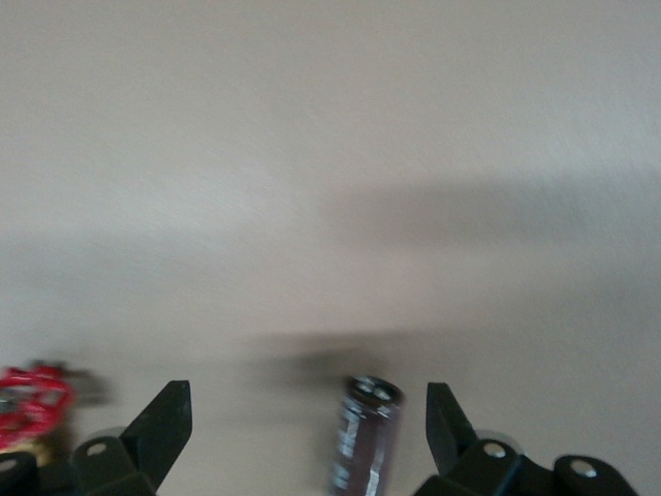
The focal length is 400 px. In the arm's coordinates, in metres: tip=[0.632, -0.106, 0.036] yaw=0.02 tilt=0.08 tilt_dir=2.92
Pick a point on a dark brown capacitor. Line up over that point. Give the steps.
Dark brown capacitor: pixel (373, 402)
Going straight down, the gripper lands at: (320, 366)
Error right in the image ≈ 0.027 m
Error up in the image ≈ -0.009 m
Image right, in the arm's axes = (cos(yaw), sin(yaw)) = (cos(0.02), sin(0.02)) = (1.000, 0.020)
Image up, in the arm's axes = (-sin(yaw), cos(yaw)) = (-0.020, 1.000)
Move = error right × image right + error up × image up = 0.027 × (1.000, 0.020) + (-0.009) × (-0.020, 1.000) = (0.027, -0.008) m
New position = tip + move = (0.632, -0.106) + (0.027, -0.008) = (0.659, -0.114) m
Length of the move = √(0.027² + (-0.008)²) = 0.028 m
Lined up before the move (within 0.02 m)? 0.028 ≥ 0.02, so no
